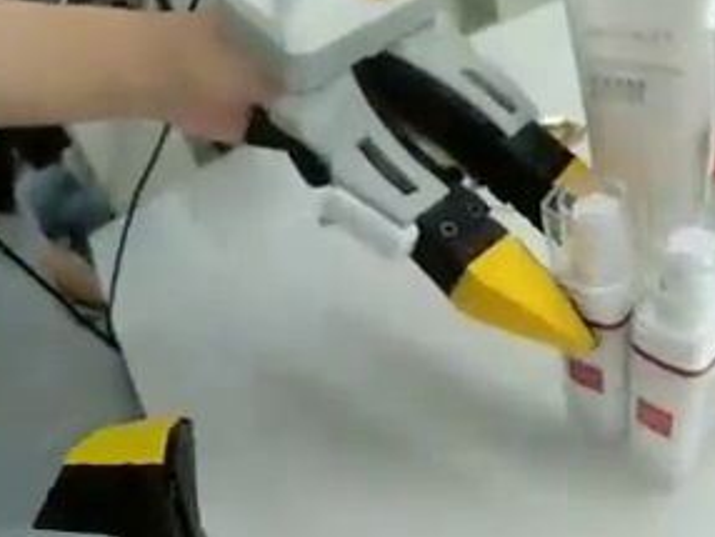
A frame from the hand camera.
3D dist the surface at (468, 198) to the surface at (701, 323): 3 inches.
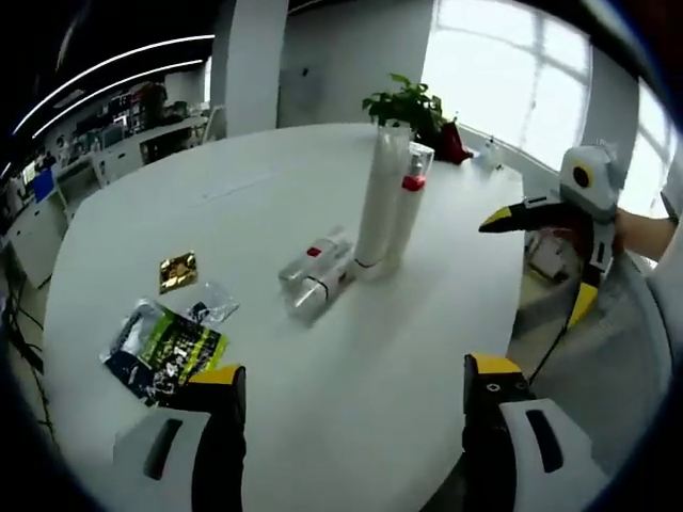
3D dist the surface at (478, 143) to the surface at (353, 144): 68 inches.
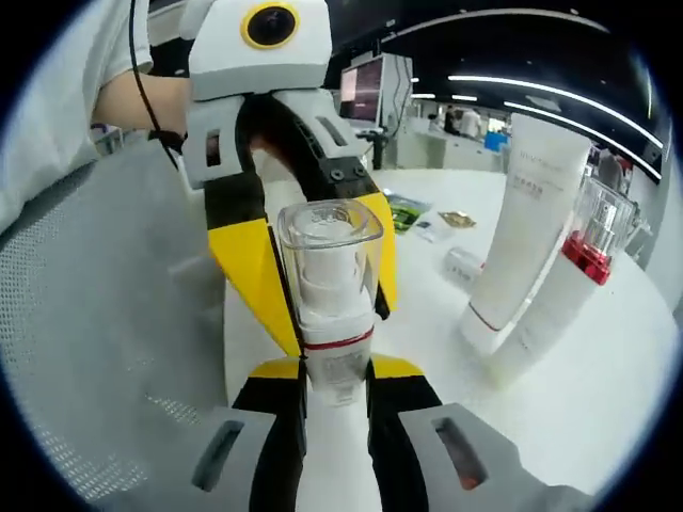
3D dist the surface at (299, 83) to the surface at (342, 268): 4 inches.
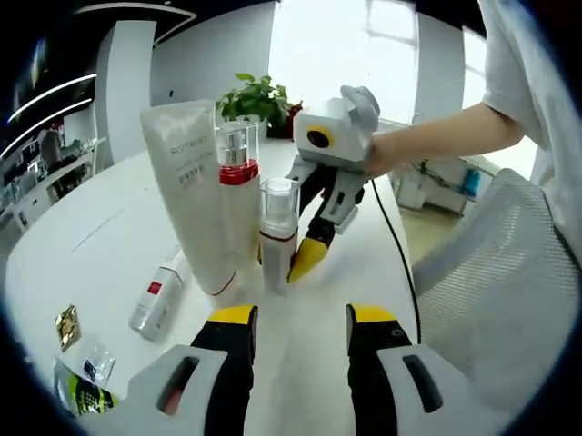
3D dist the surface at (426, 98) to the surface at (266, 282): 98 inches.
